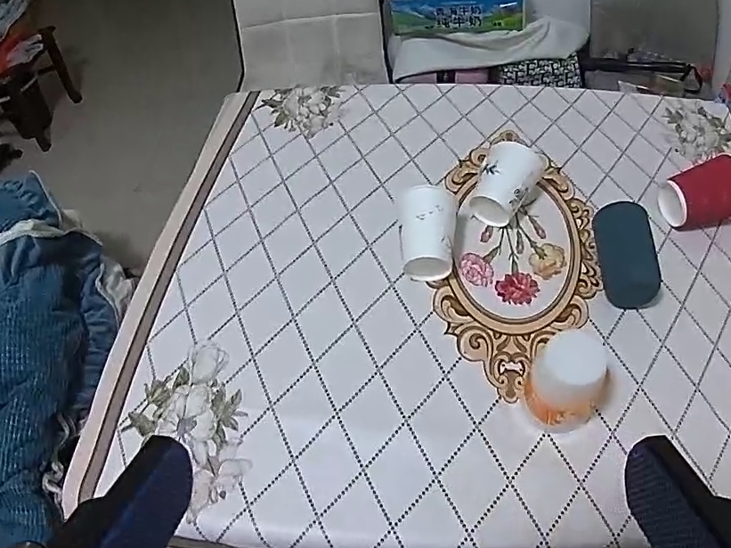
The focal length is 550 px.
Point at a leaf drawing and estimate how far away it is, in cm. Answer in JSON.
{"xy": [699, 127], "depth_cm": 78.3}
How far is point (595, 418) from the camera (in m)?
0.51
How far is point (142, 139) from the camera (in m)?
1.99
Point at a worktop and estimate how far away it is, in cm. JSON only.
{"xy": [312, 372], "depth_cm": 55.4}
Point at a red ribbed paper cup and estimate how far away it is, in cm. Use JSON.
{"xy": [707, 191], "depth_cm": 60.4}
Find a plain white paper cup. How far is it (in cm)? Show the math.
Pixel: (427, 229)
Opposite edges: (427, 184), (427, 282)
Span in the image = 282 − 184 = 98 px
Physical span ≈ 10.9 cm
Depth = focal length × physical span / span in the image = 550 × 10.9 / 98 = 61.2 cm
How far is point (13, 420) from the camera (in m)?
0.80
